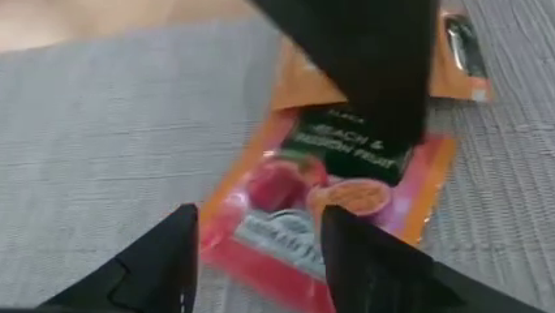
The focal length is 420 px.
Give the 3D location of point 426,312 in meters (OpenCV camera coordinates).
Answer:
(0.022, 0.024, 0.067)

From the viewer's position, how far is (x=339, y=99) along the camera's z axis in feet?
0.536

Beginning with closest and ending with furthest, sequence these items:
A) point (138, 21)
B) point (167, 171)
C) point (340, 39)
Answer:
point (340, 39)
point (167, 171)
point (138, 21)

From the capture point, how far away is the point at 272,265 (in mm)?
131

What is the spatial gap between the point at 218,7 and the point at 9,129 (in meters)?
0.130

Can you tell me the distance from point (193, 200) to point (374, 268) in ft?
0.281

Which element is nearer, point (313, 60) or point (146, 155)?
point (313, 60)

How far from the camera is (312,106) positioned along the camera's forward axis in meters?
0.169

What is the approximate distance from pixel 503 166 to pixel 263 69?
0.103m

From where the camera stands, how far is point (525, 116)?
0.160m

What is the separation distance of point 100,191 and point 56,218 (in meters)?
0.020

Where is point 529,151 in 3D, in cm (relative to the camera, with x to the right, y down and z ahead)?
(8.2, -0.1, 15.0)

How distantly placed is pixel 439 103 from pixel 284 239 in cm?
8.1

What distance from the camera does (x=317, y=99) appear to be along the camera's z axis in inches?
6.52

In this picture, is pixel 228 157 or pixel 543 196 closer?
pixel 543 196

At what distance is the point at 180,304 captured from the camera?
0.080m

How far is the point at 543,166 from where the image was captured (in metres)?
0.146

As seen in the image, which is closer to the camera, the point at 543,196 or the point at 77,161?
the point at 543,196

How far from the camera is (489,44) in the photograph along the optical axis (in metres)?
0.185

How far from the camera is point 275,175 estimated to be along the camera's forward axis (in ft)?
0.493

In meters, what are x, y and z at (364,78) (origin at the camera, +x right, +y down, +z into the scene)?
(0.024, -0.022, 0.123)

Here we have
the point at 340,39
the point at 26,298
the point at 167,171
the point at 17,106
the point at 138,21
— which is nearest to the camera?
the point at 340,39

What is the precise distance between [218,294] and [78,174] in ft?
0.278
